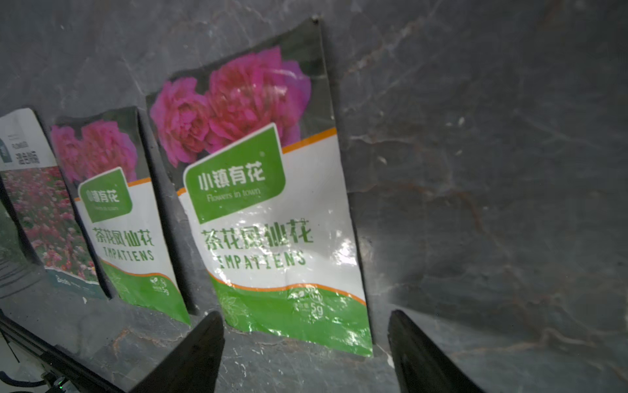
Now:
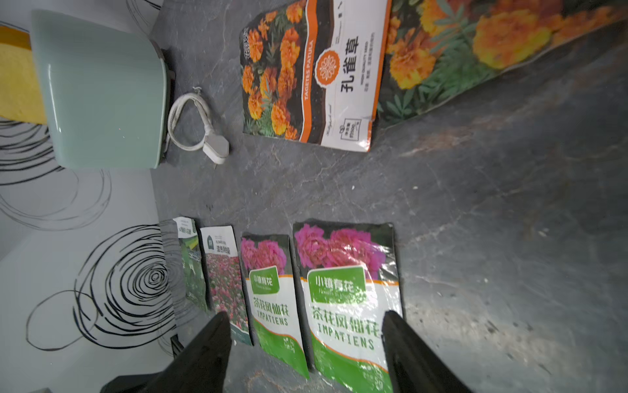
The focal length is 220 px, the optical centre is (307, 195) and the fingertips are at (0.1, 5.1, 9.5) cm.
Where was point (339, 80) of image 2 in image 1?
out of view
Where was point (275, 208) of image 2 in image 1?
[104, 54]
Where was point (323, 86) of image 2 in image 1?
out of view
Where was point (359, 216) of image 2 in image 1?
[260, 35]
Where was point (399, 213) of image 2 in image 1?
[333, 13]
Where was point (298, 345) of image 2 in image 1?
[172, 283]
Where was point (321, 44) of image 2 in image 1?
out of view
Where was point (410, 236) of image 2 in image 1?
[349, 62]
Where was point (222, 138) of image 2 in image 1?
out of view
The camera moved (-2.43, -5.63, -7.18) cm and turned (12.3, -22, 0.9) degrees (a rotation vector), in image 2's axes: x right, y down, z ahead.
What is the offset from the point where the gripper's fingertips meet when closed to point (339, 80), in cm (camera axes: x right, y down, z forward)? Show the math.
Match in image 1: out of view, so can't triangulate
Depth by eye ≈ 16.4 cm
Right of the camera ≈ 2.4 cm
Down from the camera ≈ -8.0 cm
Offset = (right, down, depth) - fingertips = (2.4, -8.0, 16.4) - (0.1, 5.1, 9.5) = (2.3, -13.1, 6.9) cm
Between the fingers? no
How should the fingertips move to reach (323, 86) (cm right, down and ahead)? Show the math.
Match in image 1: out of view, so can't triangulate
Depth by eye ≈ 17.5 cm
Right of the camera ≈ 1.3 cm
Down from the camera ≈ -8.1 cm
Offset = (right, down, depth) - fingertips = (1.3, -8.1, 17.5) - (0.1, 5.1, 9.5) = (1.2, -13.2, 8.0) cm
Between the fingers? no
